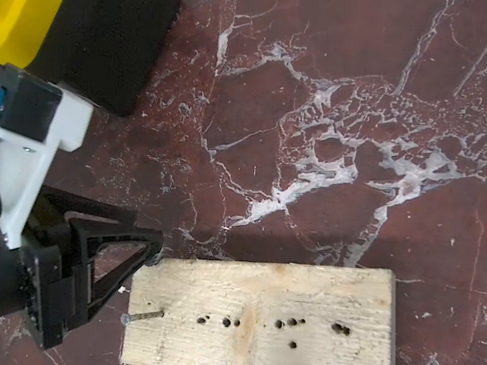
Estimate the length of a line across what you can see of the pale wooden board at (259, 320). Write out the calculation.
Real span ≈ 20.0 cm
Edges: (130, 300), (394, 341)
Span in the image = √((394 - 130)² + (341 - 300)²) = 267 px
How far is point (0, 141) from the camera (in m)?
0.238
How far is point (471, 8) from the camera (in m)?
0.321
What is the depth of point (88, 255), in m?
0.260
